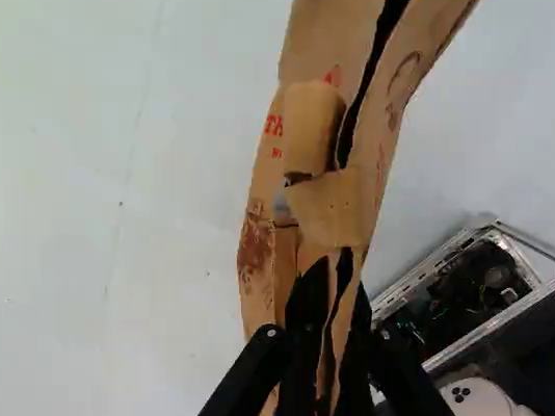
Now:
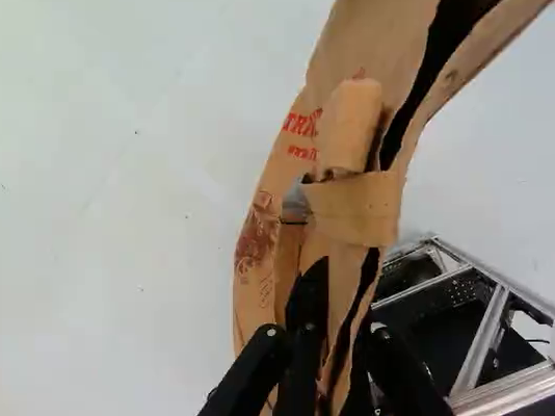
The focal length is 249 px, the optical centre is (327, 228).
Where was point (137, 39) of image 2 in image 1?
[78, 94]
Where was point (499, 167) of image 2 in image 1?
[553, 106]
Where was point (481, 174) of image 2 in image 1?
[532, 121]
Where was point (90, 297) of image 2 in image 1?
[146, 371]
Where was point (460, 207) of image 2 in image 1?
[514, 169]
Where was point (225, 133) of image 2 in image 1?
[214, 171]
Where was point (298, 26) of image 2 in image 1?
[254, 9]
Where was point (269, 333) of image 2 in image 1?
on the gripper
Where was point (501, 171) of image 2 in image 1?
out of view
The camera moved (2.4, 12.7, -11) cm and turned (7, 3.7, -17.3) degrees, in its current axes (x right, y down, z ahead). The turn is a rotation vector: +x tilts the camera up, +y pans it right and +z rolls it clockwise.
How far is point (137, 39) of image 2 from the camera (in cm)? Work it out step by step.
Same point in image 1: (78, 94)
Lens distortion: too large to triangulate
Depth: about 69.7 cm
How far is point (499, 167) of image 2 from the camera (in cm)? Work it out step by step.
Same point in image 1: (553, 106)
Lens distortion: too large to triangulate
Depth: about 70.7 cm
